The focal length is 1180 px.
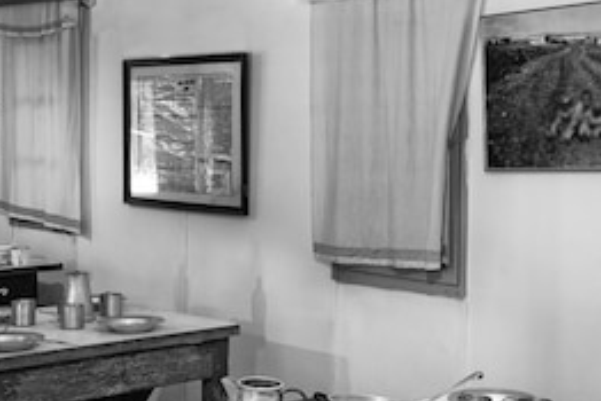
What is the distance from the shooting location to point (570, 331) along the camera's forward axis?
4.69m

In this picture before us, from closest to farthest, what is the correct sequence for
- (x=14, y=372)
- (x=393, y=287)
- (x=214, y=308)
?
(x=14, y=372) < (x=393, y=287) < (x=214, y=308)

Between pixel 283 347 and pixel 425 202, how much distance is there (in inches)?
50.5

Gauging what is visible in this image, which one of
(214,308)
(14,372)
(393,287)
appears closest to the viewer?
(14,372)

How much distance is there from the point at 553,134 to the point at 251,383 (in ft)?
6.67

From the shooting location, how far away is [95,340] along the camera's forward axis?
489 cm

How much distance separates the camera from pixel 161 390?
6757 mm

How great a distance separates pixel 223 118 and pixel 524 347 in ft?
6.98

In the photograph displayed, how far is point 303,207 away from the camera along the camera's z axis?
584cm

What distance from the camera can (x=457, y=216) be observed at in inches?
200

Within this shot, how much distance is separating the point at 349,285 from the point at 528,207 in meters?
1.09

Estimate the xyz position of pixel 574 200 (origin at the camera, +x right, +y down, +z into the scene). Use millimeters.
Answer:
(1067, 4, 4672)

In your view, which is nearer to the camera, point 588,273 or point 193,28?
point 588,273

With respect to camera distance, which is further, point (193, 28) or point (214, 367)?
point (193, 28)

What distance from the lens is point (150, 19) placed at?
671cm

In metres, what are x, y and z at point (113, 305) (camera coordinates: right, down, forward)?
(-0.85, 0.48, 5.32)

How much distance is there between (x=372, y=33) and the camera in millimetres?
5341

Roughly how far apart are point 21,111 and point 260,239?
2392 mm

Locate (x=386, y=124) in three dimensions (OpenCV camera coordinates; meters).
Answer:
(0.38, -0.33, 5.27)

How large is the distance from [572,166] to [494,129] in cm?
41

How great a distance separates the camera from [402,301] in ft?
17.6

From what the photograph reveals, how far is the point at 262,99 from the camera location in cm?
601

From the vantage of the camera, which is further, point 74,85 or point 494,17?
point 74,85
